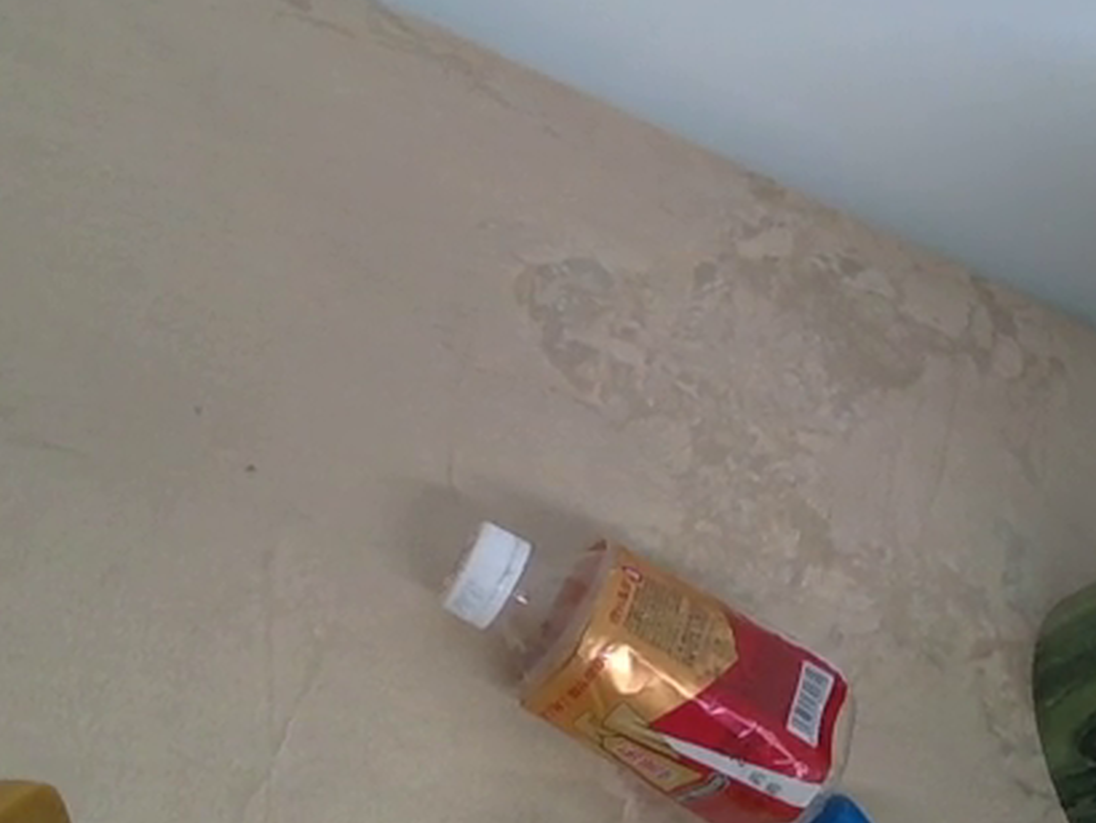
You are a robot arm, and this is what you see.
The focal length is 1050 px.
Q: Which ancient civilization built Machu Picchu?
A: Machu Picchu was built by the Inca.
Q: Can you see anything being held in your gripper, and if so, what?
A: No, nothing visible
Q: i need the depth for the red label at 680,685
Give it in mm.
A: 305 mm or so.
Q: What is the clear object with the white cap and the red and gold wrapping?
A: A plastic bottle
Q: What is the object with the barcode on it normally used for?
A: Holding a drink
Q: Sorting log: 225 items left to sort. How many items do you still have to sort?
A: 225 items
Q: How long is the red label at 680,685, as best you can tell (mm)?
A: Best guess, 100 mm.
